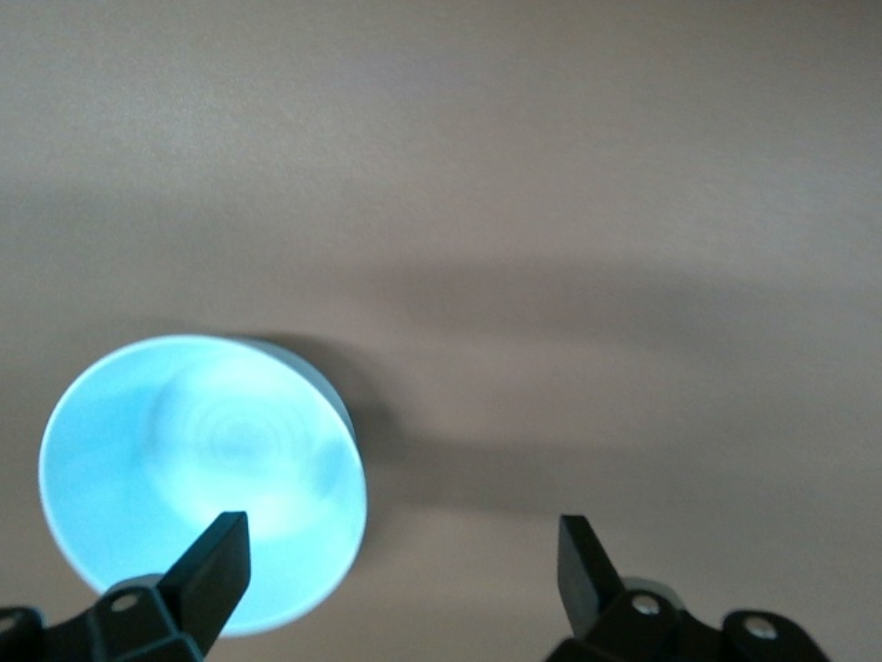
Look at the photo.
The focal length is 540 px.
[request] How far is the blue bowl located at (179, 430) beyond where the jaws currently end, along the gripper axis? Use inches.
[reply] 2.6
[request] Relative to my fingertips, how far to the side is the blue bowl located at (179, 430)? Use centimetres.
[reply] left by 10.2
